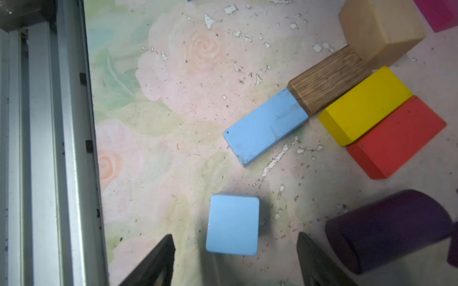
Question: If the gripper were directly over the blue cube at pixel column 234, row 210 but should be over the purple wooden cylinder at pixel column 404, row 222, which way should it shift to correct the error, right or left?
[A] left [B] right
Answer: [B] right

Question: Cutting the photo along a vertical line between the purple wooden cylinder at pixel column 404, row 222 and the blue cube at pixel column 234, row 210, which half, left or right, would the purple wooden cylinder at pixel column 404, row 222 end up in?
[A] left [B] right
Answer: [B] right

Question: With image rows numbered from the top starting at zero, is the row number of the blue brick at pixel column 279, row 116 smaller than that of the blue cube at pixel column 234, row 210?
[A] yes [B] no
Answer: [A] yes

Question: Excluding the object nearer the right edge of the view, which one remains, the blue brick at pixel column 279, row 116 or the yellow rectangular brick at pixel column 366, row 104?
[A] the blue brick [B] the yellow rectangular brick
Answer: [A] the blue brick

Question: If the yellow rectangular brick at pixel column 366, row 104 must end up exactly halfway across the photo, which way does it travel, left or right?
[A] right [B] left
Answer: [B] left

